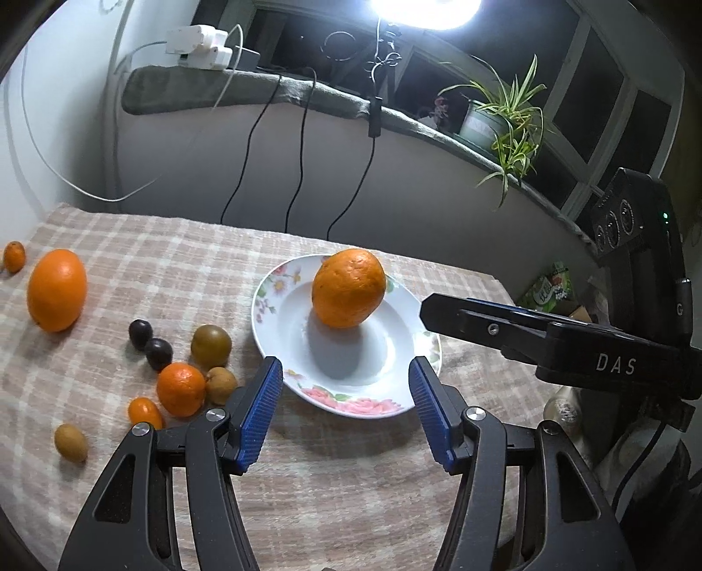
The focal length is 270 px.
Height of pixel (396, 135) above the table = 156 millimeters
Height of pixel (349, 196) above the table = 23 millimeters
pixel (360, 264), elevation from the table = 76 millimeters
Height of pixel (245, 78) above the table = 186 millimeters
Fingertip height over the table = 89 millimeters
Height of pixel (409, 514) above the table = 0 millimeters
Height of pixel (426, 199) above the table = 63 millimeters
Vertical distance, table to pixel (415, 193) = 66 millimeters
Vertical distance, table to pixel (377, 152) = 116 millimeters
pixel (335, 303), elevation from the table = 48 millimeters
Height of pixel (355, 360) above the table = 0 millimeters
